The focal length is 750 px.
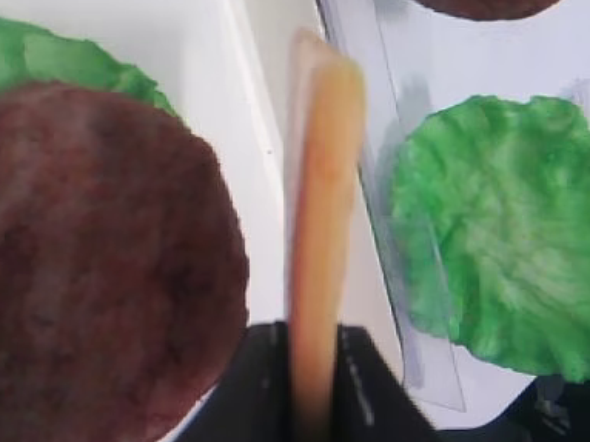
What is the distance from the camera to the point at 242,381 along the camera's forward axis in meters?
0.098

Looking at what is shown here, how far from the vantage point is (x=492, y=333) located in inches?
12.25

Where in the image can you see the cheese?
[321, 184]

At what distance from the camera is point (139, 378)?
0.601 ft

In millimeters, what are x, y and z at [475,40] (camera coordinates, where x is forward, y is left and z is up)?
(326, -79, 79)

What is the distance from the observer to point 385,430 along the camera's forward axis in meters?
0.086

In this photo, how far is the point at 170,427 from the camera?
7.51 inches

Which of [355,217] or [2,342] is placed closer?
[2,342]

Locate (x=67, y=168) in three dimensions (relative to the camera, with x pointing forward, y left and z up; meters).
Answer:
(0.161, 0.049, 0.011)

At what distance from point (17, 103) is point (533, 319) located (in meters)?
0.216

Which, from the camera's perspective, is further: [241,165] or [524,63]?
[524,63]

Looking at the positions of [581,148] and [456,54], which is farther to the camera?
[456,54]

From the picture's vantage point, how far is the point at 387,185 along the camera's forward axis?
0.936 ft

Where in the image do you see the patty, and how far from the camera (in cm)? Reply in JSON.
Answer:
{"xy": [37, 287], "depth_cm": 16.2}

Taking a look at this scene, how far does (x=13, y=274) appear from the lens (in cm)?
15.8

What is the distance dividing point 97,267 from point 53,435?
0.123ft

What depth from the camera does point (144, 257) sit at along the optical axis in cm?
17.8

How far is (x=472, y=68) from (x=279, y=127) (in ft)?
0.383

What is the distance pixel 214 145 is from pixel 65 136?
0.267 ft
